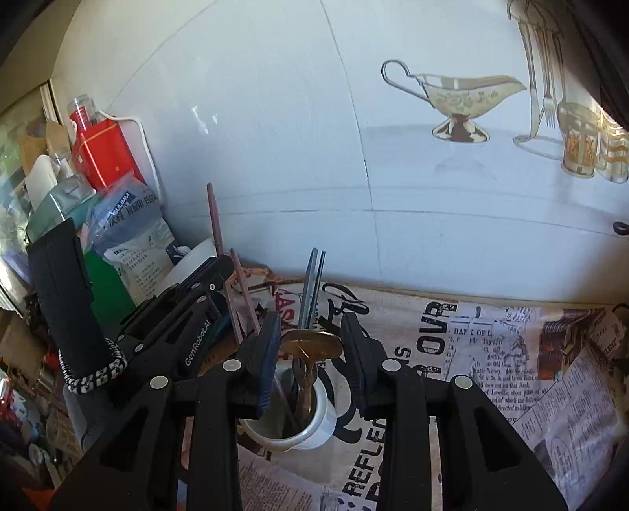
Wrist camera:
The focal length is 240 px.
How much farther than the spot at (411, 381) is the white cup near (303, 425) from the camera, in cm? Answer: 12.2 cm
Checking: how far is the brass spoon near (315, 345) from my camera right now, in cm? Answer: 12.0 cm
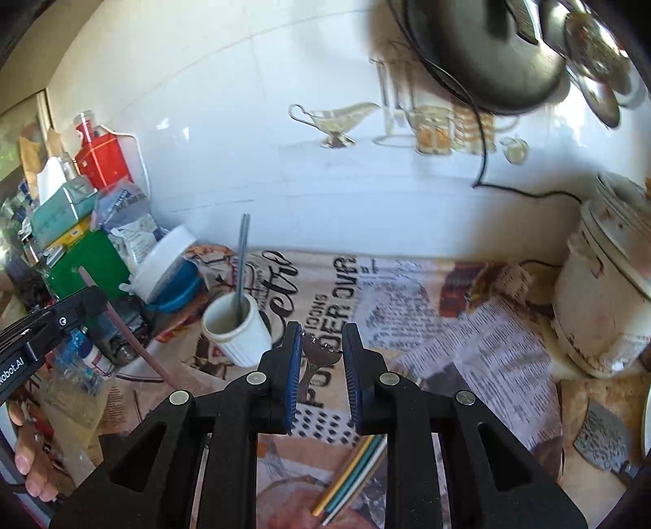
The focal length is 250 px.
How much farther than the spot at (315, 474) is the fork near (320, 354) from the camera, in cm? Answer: 14.2 cm
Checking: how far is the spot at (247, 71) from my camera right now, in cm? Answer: 28.9 cm
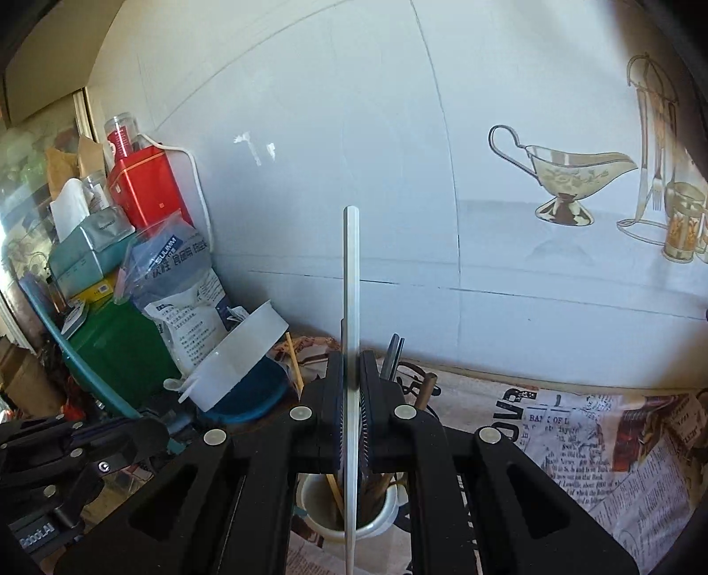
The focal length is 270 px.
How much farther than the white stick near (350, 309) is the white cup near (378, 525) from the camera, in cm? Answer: 3.5 cm
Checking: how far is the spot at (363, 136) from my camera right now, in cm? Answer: 21.1 cm
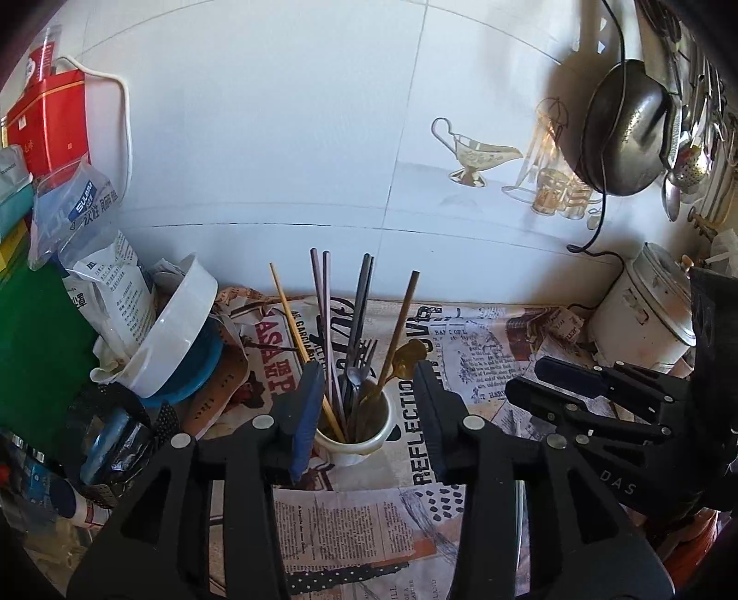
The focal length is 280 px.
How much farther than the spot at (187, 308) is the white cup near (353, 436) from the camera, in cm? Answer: 4.3 cm
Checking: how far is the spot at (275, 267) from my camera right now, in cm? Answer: 38.7 cm
